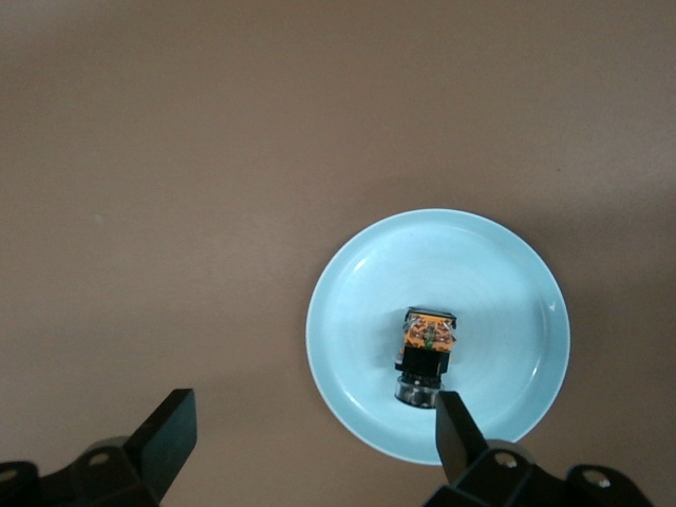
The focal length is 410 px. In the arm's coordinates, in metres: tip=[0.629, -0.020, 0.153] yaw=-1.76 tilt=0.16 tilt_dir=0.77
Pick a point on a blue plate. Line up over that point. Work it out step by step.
Blue plate: at (439, 259)
Where the gripper would land: (354, 339)
Offset right in the picture ≈ 0.066 m
Offset up in the picture ≈ 0.060 m
Picture right, in the arm's axes = (cos(yaw), sin(yaw)) = (cos(-1.76), sin(-1.76)) = (-0.188, -0.982)
Picture up, in the arm's axes = (-sin(yaw), cos(yaw)) = (0.982, -0.188)
Move = offset right * picture right + offset up * picture up = 0.066 * (-0.188, -0.982) + 0.060 * (0.982, -0.188) = (0.047, -0.076) m
Goal = tip + move = (0.629, -0.020) + (0.047, -0.076) = (0.676, -0.096) m
Length of the move = sqrt(0.047^2 + (-0.076)^2) = 0.089 m
Lined up before the move (within 0.02 m)? 0.089 >= 0.02, so no
